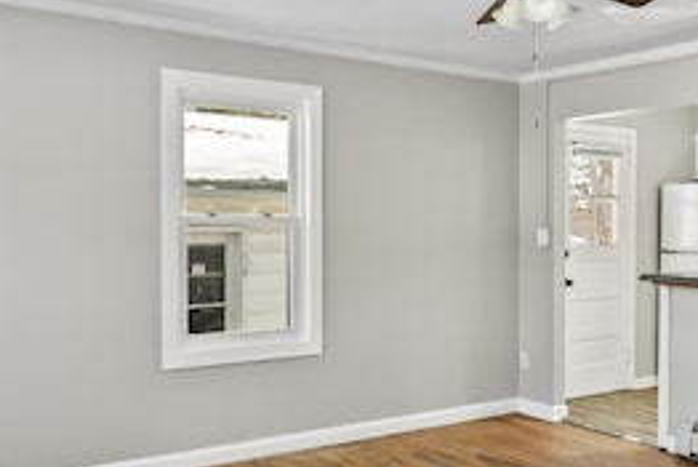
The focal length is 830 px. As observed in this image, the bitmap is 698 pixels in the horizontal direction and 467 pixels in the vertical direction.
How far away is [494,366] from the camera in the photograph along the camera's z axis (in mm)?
5963

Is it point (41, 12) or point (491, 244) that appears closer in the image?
point (41, 12)

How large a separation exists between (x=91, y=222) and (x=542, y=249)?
3.23 meters

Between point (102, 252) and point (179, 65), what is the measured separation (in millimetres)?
1107

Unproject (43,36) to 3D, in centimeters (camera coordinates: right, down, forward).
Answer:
(-152, -98, 405)

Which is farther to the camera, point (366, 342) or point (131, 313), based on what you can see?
point (366, 342)

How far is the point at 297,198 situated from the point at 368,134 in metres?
0.67

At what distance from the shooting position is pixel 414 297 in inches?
218

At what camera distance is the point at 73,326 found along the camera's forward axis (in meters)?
4.14

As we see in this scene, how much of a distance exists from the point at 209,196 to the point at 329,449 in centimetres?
171

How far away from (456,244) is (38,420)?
9.72 feet

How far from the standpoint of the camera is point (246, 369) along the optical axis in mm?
4794

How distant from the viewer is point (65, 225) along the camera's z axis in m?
4.11

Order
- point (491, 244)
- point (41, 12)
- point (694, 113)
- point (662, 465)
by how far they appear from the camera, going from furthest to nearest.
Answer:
point (694, 113) > point (491, 244) > point (662, 465) > point (41, 12)

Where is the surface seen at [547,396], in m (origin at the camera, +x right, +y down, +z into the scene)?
(1.39, 1.15, 5.90)

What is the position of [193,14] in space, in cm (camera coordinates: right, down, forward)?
(-83, -115, 432)

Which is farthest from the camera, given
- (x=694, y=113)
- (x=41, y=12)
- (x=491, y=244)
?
(x=694, y=113)

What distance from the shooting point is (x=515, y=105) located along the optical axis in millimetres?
6063

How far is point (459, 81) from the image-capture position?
5.73 meters

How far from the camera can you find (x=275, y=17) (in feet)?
14.4

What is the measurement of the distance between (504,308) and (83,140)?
325 centimetres

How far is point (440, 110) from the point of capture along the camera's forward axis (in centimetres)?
563
